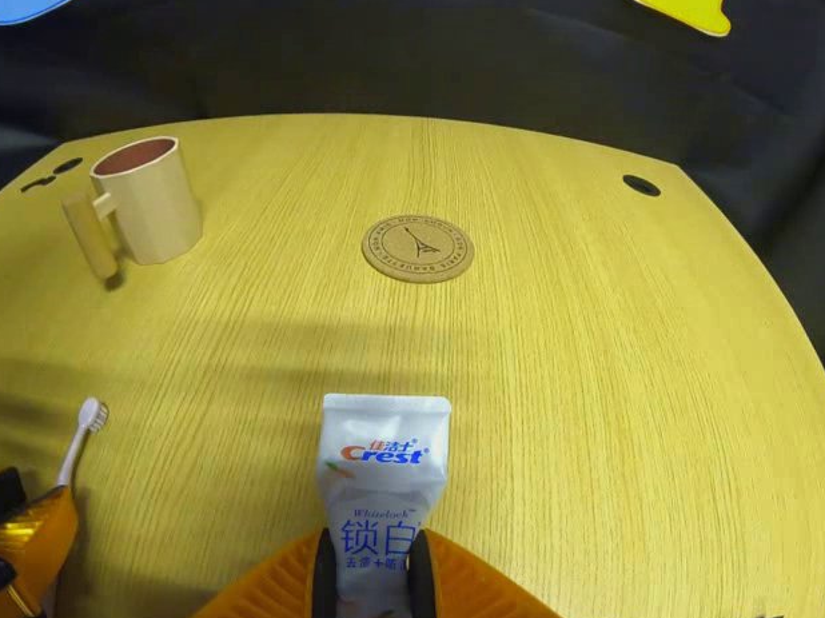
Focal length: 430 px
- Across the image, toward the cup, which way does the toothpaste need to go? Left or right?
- left
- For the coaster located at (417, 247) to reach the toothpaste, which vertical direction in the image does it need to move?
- down
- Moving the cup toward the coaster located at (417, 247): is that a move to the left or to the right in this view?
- right
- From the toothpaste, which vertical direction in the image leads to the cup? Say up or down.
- up
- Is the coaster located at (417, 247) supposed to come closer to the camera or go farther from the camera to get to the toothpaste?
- closer
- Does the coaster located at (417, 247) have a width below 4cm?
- no
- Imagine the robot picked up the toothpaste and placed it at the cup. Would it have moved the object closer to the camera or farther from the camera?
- farther
